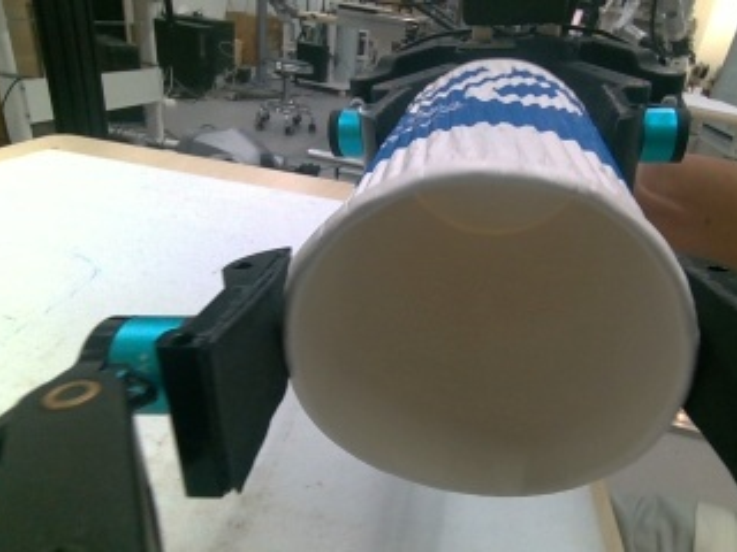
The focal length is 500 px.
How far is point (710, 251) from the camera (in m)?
0.312
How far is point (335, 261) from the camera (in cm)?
8.2
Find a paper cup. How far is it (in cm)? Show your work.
Position in the image: (491, 334)
Endpoints: (307, 409), (637, 207)
Size in the image = sqrt((637 - 307)^2 + (409 - 207)^2) = 387 px
Real size: about 6.5 cm
Distance from the camera = focal length * real size / size in the image = 500 * 6.5 / 387 = 8.4 cm
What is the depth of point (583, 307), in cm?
8.3
